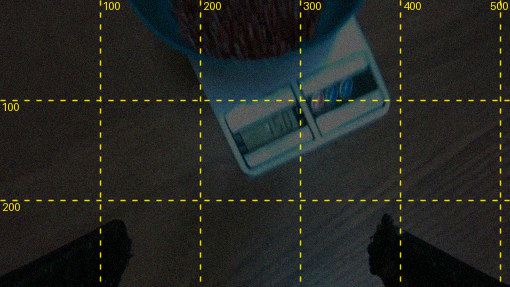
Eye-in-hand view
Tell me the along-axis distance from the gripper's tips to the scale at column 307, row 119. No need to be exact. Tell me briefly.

6 in from the fingertips.

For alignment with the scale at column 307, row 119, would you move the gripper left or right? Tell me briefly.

Right, I think.

